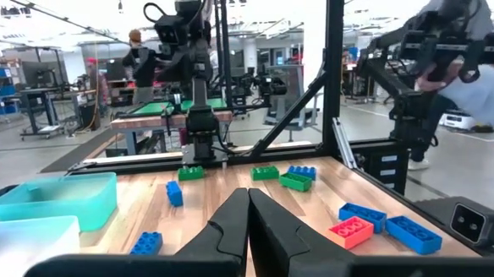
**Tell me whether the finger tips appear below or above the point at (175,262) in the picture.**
Above.

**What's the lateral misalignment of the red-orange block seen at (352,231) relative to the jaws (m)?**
0.166 m right.

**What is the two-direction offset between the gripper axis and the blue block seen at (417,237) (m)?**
0.245 m right; 0.174 m down.

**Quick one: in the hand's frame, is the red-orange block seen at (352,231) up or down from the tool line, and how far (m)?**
0.179 m down.

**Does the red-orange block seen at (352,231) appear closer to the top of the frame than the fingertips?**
No.

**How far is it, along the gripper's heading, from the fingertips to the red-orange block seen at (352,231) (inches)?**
9.0 in.

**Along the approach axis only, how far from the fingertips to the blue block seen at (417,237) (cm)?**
20.9 cm.

